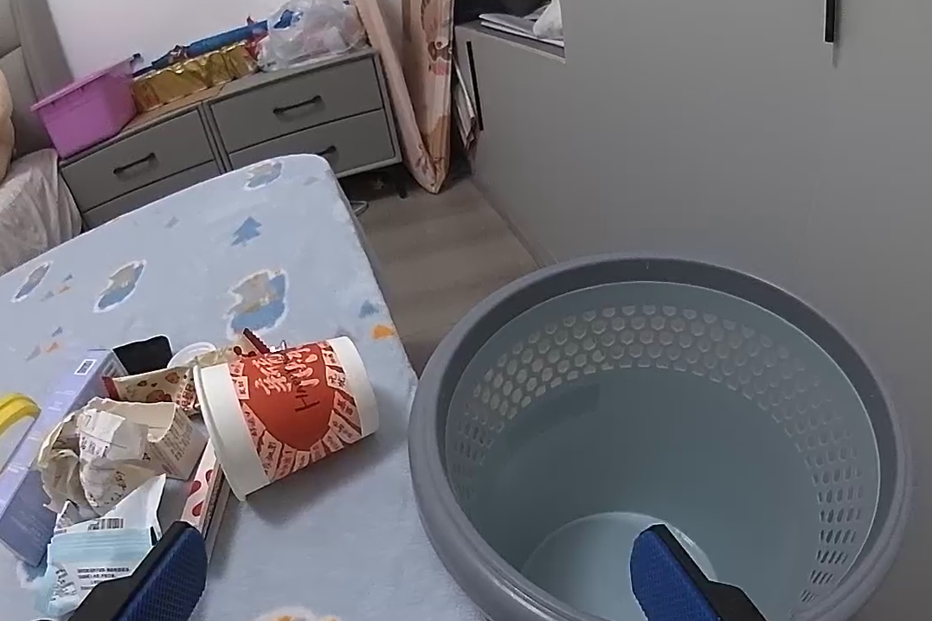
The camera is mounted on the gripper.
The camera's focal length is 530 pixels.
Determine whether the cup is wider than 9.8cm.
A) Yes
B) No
B)
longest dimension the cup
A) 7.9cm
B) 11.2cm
A)
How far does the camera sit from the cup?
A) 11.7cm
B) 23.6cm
B)
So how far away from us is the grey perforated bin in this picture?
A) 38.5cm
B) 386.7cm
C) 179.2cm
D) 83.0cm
A)
